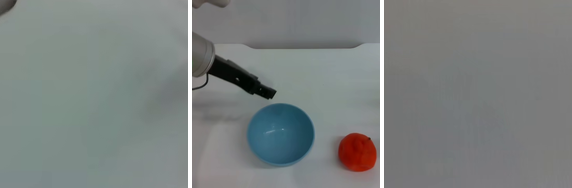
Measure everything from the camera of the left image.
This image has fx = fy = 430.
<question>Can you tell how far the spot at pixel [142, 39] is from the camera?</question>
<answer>~53.9 cm</answer>
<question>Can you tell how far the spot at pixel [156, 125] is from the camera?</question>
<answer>~45.6 cm</answer>
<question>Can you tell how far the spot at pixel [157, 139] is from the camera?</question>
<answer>~44.5 cm</answer>
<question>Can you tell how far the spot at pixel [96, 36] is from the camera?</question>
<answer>~52.3 cm</answer>
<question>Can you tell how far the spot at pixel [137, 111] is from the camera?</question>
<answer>~46.2 cm</answer>
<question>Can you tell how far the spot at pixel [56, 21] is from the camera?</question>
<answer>~52.2 cm</answer>
